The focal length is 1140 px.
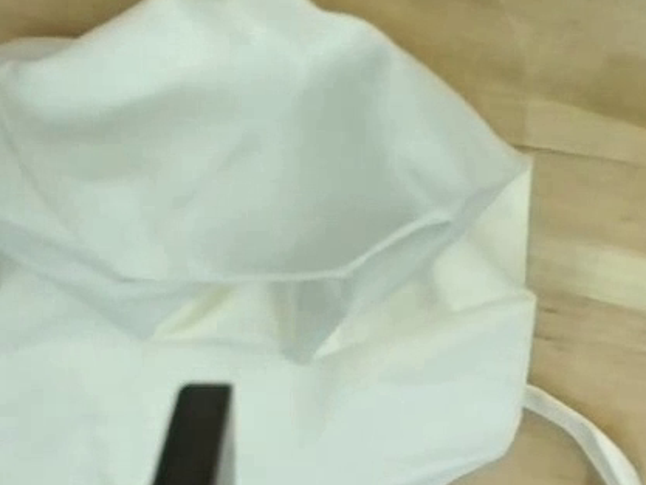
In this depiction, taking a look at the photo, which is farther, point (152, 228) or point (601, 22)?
point (601, 22)

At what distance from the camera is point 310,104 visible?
0.353 metres

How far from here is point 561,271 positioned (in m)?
0.482

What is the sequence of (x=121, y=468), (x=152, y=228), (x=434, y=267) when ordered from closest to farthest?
(x=152, y=228) → (x=434, y=267) → (x=121, y=468)

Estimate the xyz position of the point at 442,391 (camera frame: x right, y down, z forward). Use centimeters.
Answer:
(4.7, 5.9, 44.5)

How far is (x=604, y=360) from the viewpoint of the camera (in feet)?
1.659

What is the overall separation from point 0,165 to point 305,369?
0.148 metres

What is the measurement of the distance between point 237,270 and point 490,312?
121 mm

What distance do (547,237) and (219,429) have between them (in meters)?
0.354

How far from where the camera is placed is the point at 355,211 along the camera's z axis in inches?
13.40

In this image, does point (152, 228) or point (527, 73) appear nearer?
point (152, 228)

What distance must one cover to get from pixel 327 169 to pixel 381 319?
99mm

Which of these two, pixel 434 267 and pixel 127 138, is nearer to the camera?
pixel 127 138

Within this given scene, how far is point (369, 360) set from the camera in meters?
0.439

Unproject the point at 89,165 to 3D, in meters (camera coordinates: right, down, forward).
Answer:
(-0.072, -0.024, 0.353)

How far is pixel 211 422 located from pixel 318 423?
318mm

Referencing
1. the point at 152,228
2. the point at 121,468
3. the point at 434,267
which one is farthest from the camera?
the point at 121,468

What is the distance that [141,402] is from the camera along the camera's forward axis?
45.6 centimetres

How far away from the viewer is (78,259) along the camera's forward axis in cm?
35.7

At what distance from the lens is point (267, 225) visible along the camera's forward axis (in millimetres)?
347

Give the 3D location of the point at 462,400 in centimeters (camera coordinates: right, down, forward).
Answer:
(5.6, 6.3, 44.9)

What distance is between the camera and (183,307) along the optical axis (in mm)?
417

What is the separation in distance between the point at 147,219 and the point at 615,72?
0.648ft
